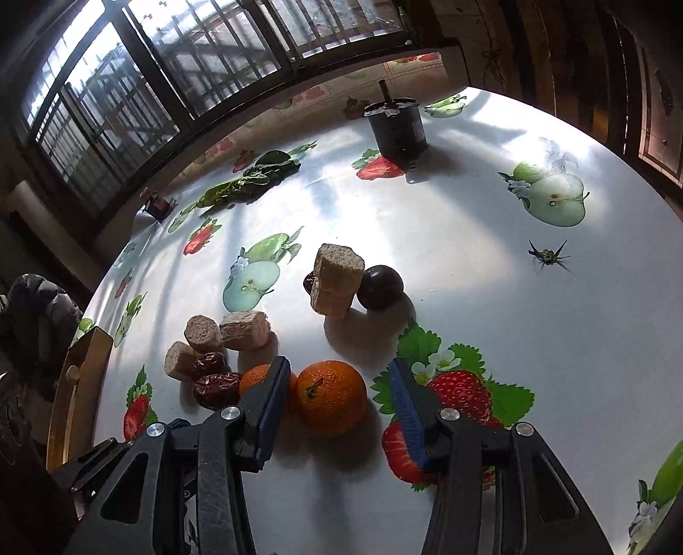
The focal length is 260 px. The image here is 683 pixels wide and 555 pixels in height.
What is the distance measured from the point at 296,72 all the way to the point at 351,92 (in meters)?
0.696

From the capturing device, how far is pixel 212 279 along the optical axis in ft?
0.810

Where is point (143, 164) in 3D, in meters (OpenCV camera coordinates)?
(-1.217, -0.816, 1.152)

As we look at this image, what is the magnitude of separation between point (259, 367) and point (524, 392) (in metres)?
0.133

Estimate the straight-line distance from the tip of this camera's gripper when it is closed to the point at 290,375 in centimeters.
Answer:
2.6

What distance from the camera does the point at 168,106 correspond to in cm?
90.8

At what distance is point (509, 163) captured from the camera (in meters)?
0.183

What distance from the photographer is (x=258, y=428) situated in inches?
2.79

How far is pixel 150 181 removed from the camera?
1107 millimetres

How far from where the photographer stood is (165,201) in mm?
564

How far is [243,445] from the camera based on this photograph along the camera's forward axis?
0.216ft

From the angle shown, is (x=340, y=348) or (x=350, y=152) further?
(x=350, y=152)

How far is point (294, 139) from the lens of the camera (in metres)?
0.449

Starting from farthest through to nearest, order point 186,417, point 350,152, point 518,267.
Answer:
point 350,152
point 186,417
point 518,267

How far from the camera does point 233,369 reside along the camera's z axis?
169 mm

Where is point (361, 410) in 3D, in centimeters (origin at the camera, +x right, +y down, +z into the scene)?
(1.0, 5.0, 10.6)

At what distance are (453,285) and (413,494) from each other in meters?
0.114

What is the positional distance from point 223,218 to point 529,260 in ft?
1.183

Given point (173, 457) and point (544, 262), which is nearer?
point (173, 457)

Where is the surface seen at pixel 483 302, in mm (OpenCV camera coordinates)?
(81, 4, 129)

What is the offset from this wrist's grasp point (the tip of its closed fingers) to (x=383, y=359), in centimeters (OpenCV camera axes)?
(2.3, -0.2, 0.5)

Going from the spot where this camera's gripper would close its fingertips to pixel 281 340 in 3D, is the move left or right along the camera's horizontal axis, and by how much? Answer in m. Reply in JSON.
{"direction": "left", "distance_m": 0.038}

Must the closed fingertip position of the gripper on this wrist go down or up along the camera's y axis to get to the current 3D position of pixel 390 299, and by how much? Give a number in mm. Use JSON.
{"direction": "up", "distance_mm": 34}

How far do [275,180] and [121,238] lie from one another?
179.7 centimetres

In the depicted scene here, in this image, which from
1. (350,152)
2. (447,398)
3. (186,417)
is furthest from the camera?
(350,152)

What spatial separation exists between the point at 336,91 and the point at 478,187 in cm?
40.4

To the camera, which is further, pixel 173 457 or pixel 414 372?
pixel 414 372
